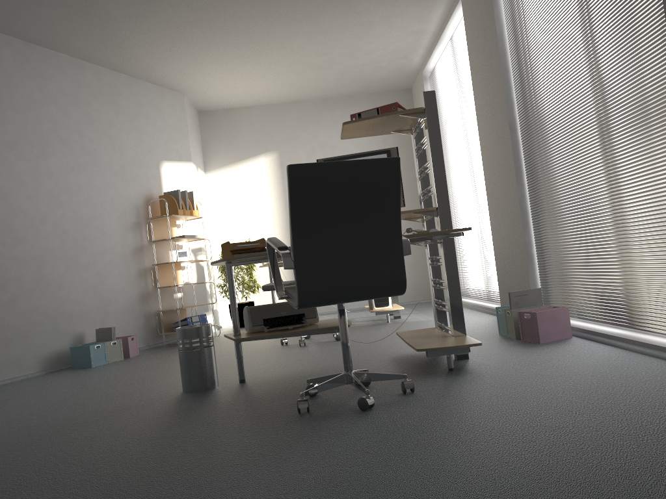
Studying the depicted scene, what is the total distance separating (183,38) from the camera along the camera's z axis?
558 cm

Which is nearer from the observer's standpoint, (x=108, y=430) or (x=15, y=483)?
(x=15, y=483)

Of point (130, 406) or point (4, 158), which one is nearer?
point (130, 406)

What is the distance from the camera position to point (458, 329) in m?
3.30

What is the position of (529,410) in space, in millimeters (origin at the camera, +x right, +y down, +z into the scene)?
(723, 594, 2119)

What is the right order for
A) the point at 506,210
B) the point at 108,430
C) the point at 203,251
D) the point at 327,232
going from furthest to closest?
1. the point at 203,251
2. the point at 506,210
3. the point at 108,430
4. the point at 327,232

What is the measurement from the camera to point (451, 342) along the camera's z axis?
10.2ft

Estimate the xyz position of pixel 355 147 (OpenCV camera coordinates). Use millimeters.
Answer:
(312, -1427, 8032)

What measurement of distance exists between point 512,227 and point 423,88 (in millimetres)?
3312

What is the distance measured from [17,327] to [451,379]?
380 centimetres

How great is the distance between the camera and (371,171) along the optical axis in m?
2.41

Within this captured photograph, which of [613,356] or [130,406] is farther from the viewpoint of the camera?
[130,406]

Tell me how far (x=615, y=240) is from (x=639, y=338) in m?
0.54

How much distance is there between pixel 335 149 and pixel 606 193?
5144 mm

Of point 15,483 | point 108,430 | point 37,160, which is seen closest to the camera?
point 15,483

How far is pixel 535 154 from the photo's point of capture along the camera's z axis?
4.15m

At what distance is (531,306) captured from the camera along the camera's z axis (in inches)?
151

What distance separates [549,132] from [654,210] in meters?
1.26

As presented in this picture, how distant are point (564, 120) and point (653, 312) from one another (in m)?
1.36

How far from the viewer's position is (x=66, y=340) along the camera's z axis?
5242 mm

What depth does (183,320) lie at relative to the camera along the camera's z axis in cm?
631

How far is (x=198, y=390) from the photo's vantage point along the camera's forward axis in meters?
3.28

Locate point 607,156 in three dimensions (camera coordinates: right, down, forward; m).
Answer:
(1.51, -0.51, 3.16)
